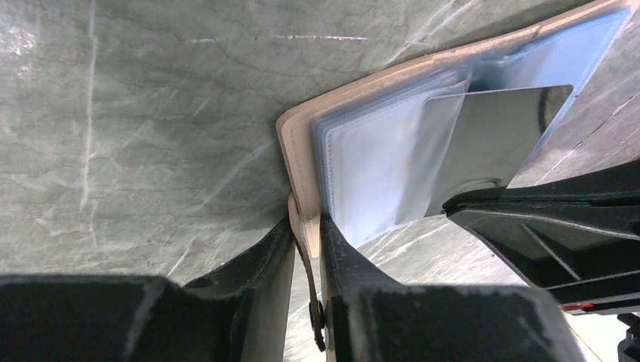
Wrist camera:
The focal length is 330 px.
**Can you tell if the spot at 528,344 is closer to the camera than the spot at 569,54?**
Yes

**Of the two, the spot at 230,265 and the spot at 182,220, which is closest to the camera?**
The spot at 230,265

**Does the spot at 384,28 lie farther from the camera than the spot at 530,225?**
No

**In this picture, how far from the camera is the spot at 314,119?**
106 mm

